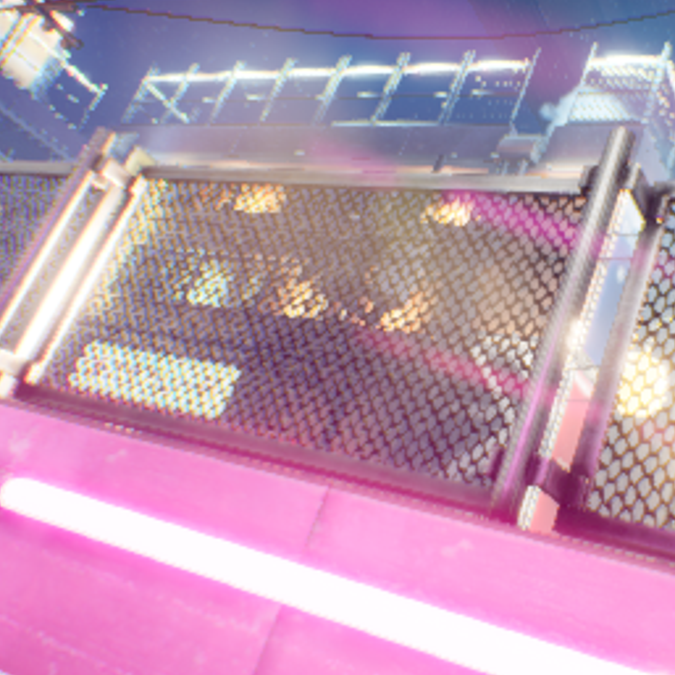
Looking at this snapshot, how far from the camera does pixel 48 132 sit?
39.9m

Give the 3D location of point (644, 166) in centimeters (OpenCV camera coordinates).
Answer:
(732, -407, 1871)

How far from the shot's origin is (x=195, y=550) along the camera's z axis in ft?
6.49

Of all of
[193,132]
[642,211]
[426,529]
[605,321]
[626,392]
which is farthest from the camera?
[193,132]

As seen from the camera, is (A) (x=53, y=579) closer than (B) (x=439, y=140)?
Yes

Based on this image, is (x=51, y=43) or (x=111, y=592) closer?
(x=111, y=592)

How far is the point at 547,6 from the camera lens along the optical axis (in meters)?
32.3

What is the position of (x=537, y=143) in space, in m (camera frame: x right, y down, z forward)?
(4.91, -4.71, 19.61)

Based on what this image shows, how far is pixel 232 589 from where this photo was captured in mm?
2149

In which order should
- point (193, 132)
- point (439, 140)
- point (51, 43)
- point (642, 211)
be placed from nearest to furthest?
1. point (642, 211)
2. point (439, 140)
3. point (193, 132)
4. point (51, 43)

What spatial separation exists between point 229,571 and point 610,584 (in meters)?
0.81

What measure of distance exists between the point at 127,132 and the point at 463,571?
1197 inches

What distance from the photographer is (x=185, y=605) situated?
7.25 feet

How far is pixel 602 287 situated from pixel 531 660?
17.0m

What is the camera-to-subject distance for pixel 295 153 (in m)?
25.1

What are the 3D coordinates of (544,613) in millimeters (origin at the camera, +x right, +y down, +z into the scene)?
(431, 560, 1666)

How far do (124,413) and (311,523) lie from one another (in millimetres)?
1542

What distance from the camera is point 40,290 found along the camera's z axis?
4.17 m

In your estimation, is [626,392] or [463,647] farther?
[626,392]

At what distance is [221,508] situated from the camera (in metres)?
2.29

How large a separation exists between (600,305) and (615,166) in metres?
15.8

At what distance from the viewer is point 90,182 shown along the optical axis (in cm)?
406

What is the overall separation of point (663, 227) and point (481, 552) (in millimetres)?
1265
